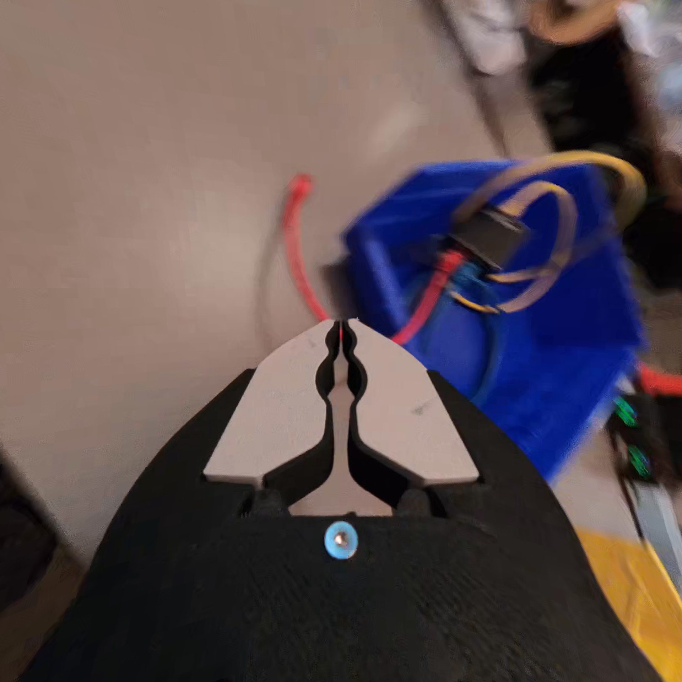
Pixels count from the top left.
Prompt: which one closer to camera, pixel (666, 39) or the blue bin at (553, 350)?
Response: The blue bin at (553, 350)

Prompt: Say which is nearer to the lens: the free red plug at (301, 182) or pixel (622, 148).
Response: The free red plug at (301, 182)

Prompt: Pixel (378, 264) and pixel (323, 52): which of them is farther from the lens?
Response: Pixel (323, 52)

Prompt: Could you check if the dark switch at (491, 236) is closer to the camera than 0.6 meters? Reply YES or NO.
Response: YES

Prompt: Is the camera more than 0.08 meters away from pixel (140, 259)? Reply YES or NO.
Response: YES

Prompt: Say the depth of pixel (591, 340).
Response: 0.352 meters

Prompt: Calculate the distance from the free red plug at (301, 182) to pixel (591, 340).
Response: 0.383 meters

